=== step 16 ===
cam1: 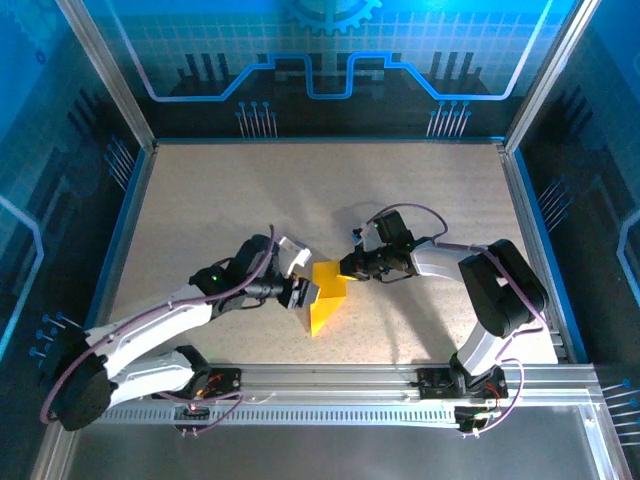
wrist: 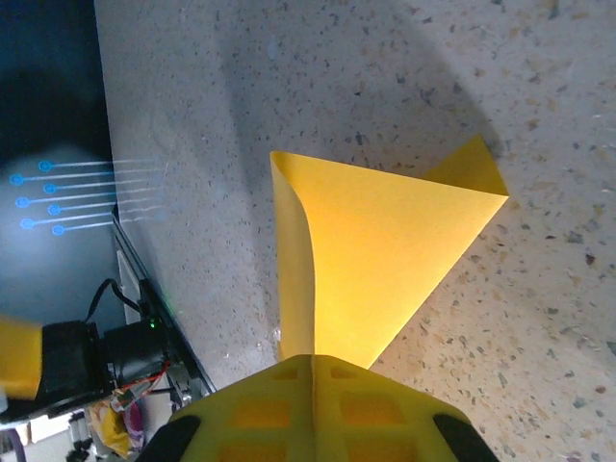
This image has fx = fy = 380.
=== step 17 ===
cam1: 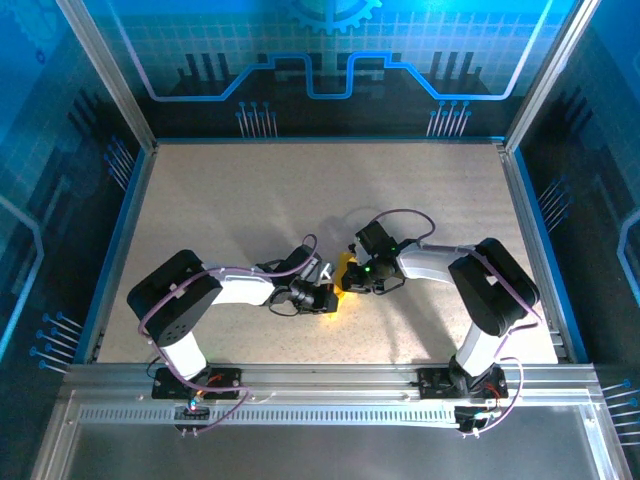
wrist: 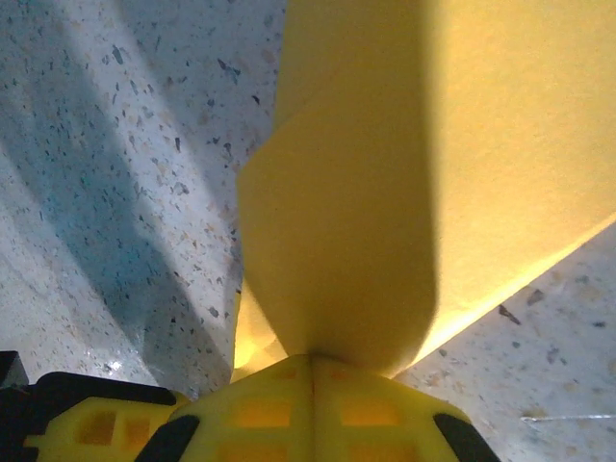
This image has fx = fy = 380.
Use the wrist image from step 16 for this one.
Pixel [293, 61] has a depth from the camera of 16.5 cm.
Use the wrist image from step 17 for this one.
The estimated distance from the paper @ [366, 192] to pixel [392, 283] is 1.7 cm.
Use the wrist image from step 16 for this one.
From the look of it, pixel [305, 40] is 15.6 cm from the camera.
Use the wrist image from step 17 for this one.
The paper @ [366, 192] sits 6.5 cm from the camera.
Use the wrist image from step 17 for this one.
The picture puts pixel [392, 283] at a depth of 6.8 cm.
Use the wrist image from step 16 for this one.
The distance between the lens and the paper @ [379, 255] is 11.8 cm.
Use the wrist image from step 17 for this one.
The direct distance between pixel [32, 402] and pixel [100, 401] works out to 1.7 cm.
